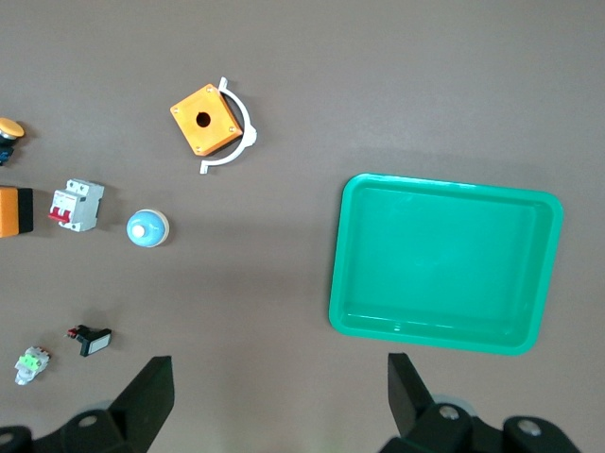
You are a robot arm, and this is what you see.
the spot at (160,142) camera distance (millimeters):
593
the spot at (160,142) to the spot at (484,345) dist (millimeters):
618
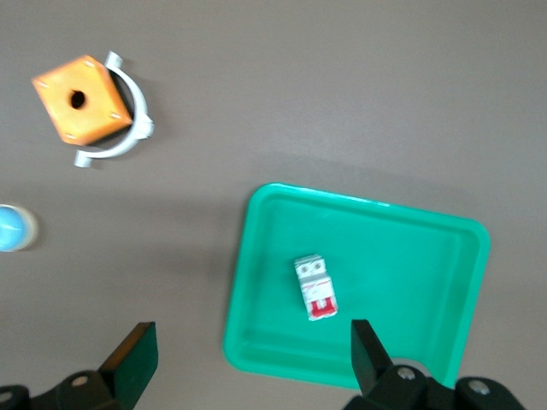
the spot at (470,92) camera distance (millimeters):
448
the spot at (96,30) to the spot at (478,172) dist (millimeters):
548
